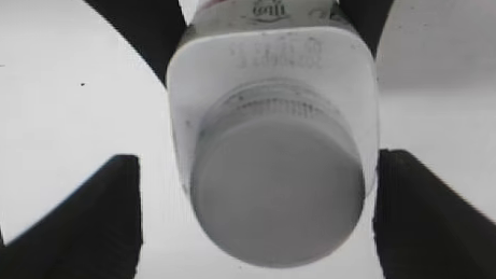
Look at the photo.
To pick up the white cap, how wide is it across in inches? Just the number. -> 1.4
